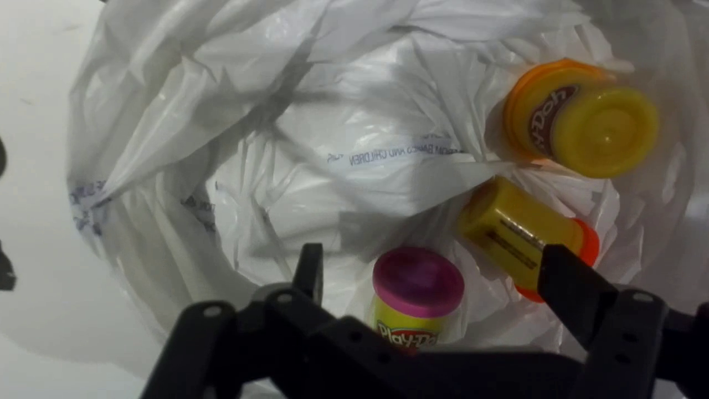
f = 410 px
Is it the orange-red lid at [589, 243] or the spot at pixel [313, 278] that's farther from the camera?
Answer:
The orange-red lid at [589, 243]
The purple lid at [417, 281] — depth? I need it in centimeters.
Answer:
22.2 centimeters
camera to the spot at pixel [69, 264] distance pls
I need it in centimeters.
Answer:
26.2 centimeters
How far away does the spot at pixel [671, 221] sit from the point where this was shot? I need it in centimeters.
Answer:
21.8 centimeters
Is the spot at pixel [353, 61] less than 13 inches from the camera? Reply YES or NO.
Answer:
YES
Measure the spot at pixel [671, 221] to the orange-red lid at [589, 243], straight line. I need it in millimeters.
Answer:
54 millimeters
